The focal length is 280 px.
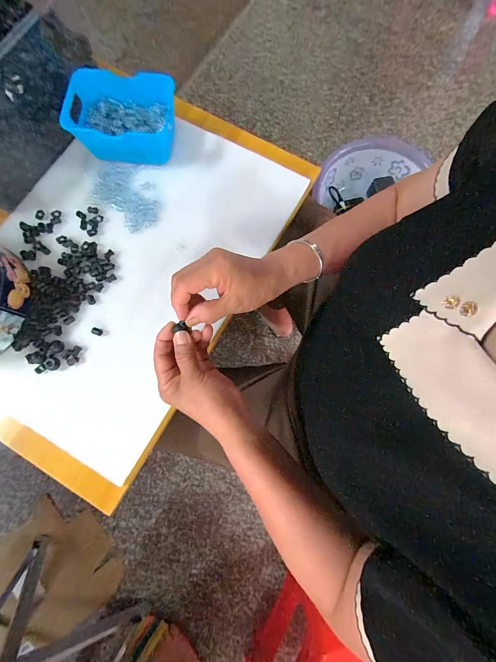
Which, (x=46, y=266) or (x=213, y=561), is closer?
(x=46, y=266)

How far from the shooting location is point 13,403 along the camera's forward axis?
375 mm

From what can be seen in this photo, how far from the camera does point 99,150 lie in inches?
16.63

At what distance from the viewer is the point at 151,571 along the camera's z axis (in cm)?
77.1

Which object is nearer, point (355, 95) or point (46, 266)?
point (46, 266)

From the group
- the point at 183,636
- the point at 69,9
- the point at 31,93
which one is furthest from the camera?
the point at 69,9

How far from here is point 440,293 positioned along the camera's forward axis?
0.619 ft

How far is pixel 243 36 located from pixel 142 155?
43.02 inches

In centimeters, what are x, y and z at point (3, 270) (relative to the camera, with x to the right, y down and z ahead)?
(-32.3, -7.9, 36.8)

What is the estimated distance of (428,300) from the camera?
0.637ft

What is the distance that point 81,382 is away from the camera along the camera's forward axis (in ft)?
1.257

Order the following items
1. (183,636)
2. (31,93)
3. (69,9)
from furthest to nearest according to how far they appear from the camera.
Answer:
1. (69,9)
2. (183,636)
3. (31,93)

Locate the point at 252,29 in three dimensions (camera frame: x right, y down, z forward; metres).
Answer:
(0.017, -1.169, 1.102)

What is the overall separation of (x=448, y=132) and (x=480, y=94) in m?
0.253

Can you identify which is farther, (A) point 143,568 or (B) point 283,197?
(A) point 143,568

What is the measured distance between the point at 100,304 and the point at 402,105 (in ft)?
4.386

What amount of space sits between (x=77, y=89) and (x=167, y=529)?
3.283ft

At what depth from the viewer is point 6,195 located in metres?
0.417

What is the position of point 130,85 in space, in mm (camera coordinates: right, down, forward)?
(-174, -364, 419)

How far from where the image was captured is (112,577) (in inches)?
30.45

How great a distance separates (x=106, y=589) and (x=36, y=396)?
754mm

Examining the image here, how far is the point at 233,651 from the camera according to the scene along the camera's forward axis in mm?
728

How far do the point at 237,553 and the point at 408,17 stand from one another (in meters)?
2.044
